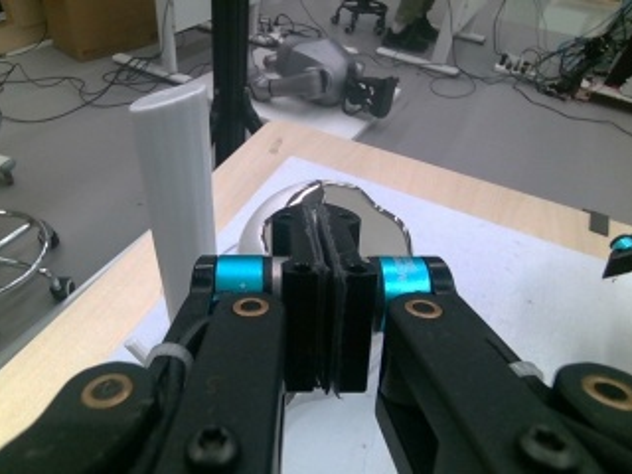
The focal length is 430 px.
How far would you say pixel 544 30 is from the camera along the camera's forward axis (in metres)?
3.010

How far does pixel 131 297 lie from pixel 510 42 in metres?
3.301

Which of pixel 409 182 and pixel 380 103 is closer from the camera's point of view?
pixel 409 182

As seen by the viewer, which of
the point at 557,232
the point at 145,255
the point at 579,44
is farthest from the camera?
the point at 579,44

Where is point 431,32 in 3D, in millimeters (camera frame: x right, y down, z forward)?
(737, -1319, 2836)

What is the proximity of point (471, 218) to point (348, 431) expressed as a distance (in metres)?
0.302

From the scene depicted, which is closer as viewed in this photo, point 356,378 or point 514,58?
point 356,378

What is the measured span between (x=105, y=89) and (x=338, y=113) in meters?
1.116

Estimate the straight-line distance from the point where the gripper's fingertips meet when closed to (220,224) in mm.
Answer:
352

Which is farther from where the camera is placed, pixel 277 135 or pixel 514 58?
pixel 514 58

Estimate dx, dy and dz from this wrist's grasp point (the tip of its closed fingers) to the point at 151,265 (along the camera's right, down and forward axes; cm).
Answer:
(-16.0, 2.1, 29.2)

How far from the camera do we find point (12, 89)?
6.056 feet

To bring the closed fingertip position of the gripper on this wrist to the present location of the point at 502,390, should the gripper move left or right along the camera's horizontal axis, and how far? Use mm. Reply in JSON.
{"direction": "right", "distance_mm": 26}

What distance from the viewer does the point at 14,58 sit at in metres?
2.088

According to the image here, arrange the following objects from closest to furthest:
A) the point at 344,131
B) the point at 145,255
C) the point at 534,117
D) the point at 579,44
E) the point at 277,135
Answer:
1. the point at 145,255
2. the point at 277,135
3. the point at 344,131
4. the point at 534,117
5. the point at 579,44

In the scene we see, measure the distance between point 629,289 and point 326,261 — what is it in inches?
19.13

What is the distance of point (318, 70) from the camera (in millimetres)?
1863

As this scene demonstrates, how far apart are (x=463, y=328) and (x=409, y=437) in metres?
0.022

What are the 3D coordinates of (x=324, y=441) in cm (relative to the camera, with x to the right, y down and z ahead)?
(0.6, 14.3, 30.0)

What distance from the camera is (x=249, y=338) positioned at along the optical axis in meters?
0.066

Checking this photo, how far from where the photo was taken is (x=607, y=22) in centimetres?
264.0

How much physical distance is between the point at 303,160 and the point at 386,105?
4.892ft

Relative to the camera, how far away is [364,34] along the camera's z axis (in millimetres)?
2956

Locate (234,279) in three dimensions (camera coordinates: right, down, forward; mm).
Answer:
(-17, 9, 88)

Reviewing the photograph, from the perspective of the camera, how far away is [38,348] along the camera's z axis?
0.333 meters

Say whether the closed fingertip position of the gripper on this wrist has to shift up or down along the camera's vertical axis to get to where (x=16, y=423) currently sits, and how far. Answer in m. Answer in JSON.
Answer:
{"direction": "down", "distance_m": 0.124}

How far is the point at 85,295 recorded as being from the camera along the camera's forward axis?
379 millimetres
